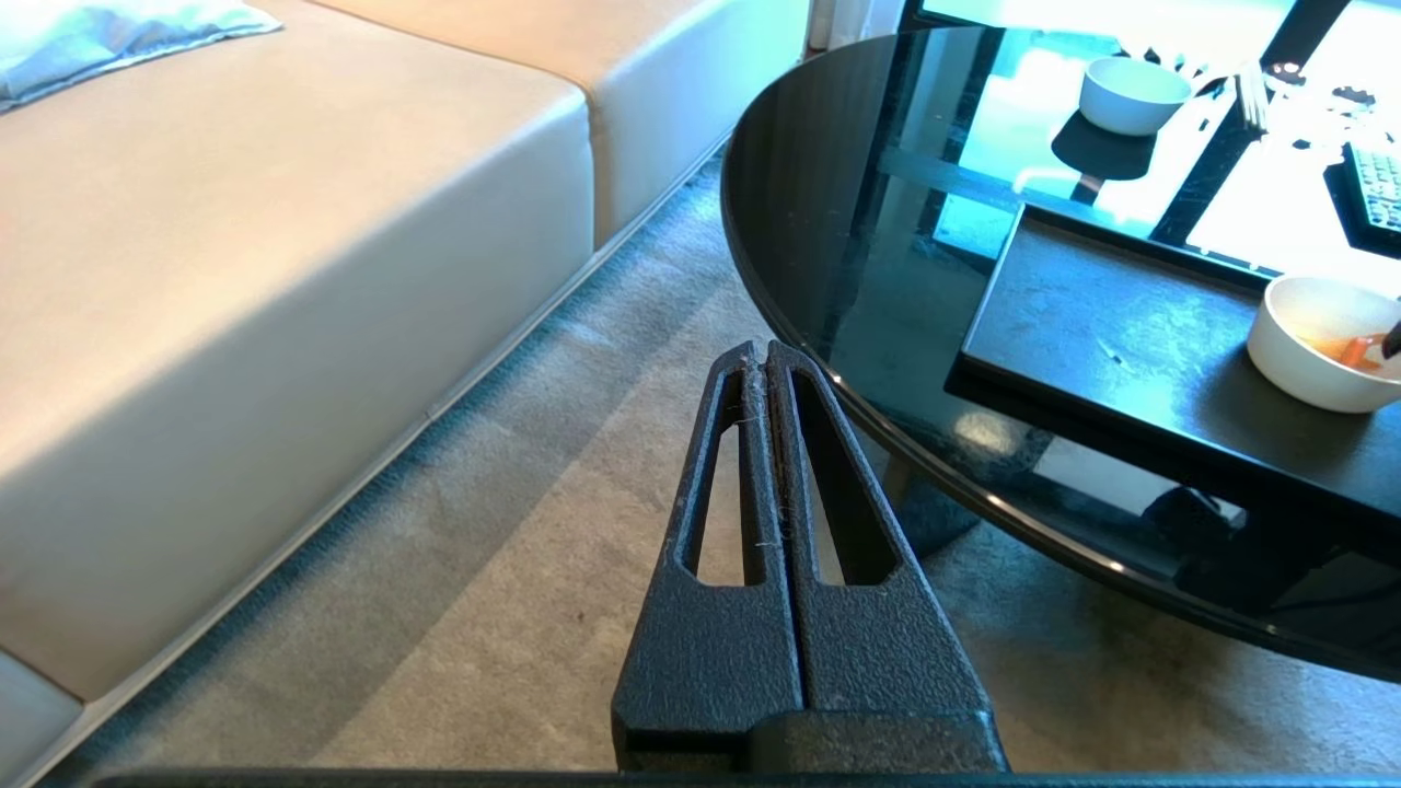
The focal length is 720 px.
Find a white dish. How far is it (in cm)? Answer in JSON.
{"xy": [1135, 91], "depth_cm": 85.8}
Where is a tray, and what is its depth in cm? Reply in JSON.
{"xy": [1101, 354], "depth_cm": 55.9}
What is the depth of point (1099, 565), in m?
0.443
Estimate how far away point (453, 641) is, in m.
0.839
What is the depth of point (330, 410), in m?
0.721
